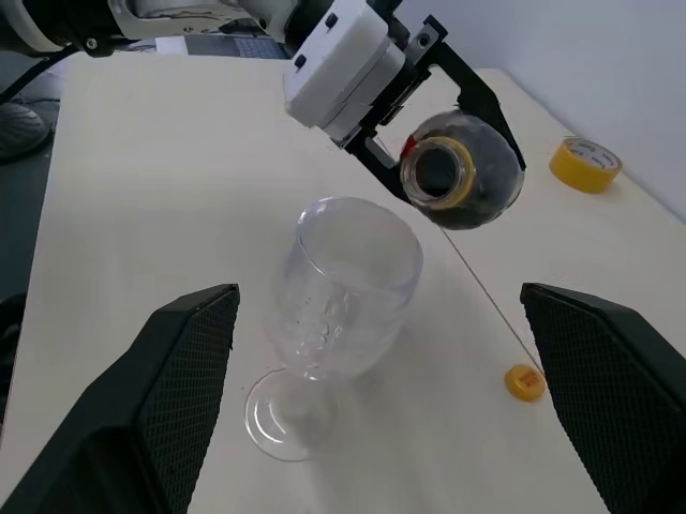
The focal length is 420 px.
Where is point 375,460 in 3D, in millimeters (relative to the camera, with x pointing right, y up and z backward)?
(26, -140, -290)

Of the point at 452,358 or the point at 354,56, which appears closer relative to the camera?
the point at 354,56

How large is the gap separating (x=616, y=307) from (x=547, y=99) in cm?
80.9

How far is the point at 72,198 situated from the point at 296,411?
295mm

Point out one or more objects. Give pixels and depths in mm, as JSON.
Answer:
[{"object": "small yellow cap", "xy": [523, 382], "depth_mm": 341}, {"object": "bottle", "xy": [462, 178], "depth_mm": 168}]

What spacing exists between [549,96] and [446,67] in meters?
0.682

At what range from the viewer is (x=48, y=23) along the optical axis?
255 mm

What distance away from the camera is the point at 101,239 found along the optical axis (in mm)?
374

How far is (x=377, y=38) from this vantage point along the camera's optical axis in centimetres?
15.8

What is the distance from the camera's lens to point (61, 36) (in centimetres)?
26.2

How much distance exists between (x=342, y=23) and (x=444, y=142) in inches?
2.35

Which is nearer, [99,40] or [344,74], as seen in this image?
[344,74]

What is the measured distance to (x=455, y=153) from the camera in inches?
6.55

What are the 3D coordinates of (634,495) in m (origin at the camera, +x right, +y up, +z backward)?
(0.046, -0.037, -0.066)

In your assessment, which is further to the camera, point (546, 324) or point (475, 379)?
point (475, 379)

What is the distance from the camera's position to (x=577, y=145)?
587 millimetres

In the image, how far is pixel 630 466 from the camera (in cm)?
6.6

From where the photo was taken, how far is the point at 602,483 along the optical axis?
73 mm
